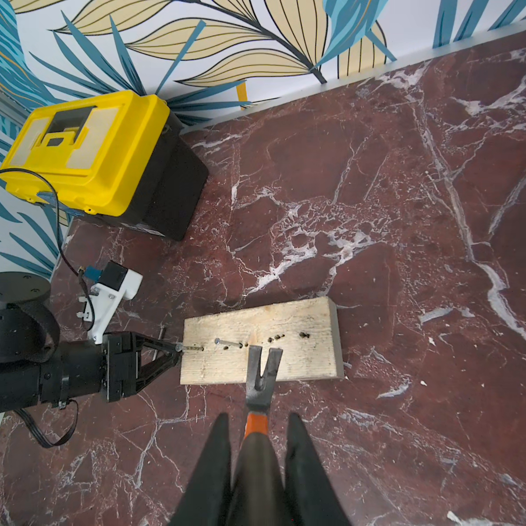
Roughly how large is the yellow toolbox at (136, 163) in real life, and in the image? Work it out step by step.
Physical span ≈ 35.3 cm
Opposite edges: (27, 121), (201, 188)
Span in pixels = sqrt((201 - 27)^2 + (188 - 121)^2) = 186 px
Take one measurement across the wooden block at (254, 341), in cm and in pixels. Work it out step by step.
Physical span ≈ 18.1 cm
Opposite edges: (195, 345), (339, 337)
Span in pixels = sqrt((339 - 195)^2 + (345 - 337)^2) = 144 px
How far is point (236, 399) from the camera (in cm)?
38.0
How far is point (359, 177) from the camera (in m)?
0.406
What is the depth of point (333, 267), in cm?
37.9
